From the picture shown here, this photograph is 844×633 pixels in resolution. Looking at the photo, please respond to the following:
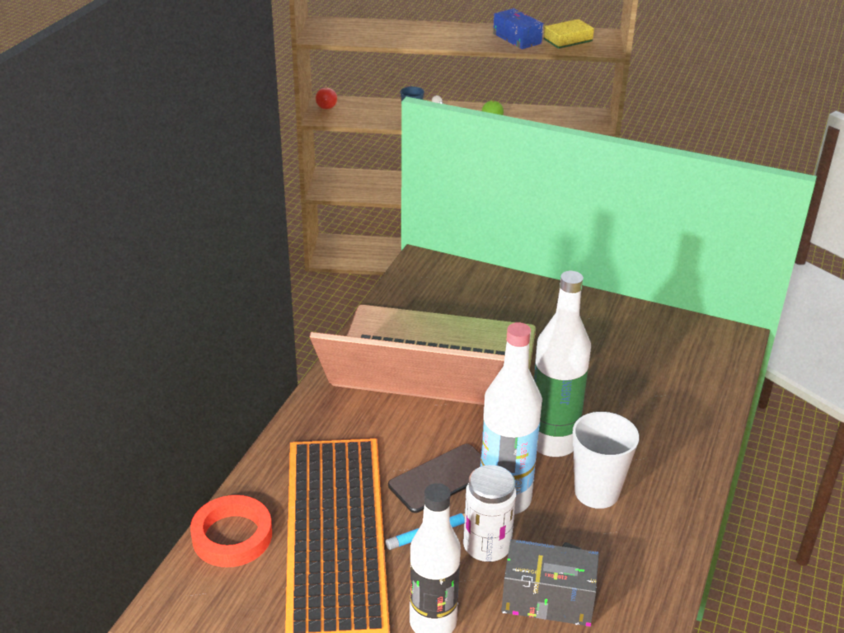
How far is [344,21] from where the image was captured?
3.123 meters

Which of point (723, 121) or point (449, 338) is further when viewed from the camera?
point (723, 121)

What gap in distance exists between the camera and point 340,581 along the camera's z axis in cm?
145.4

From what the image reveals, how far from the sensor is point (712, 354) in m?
1.873

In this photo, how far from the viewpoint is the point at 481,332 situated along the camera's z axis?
1.891 meters

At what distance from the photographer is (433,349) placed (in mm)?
1589

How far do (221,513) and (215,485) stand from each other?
2.250 feet

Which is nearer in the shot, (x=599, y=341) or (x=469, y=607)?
(x=469, y=607)

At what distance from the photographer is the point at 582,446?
152.3 cm

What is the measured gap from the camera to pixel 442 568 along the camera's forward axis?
1325mm

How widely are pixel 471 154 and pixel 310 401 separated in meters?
0.535

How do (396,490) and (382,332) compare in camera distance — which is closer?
(396,490)

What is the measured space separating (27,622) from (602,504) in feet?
2.946

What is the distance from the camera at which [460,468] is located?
1635 mm

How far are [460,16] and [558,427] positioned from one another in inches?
149.22

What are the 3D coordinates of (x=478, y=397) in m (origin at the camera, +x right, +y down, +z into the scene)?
(0.088, 0.126, 1.737)

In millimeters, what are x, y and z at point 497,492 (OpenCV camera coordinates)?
(97, 226, 1435)
